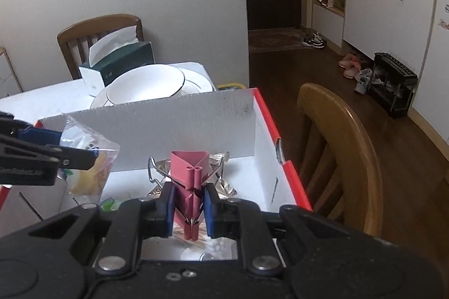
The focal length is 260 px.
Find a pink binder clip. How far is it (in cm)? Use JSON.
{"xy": [190, 168], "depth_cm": 12.8}
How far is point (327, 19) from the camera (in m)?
2.257
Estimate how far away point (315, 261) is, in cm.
5.5
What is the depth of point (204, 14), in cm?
116.9
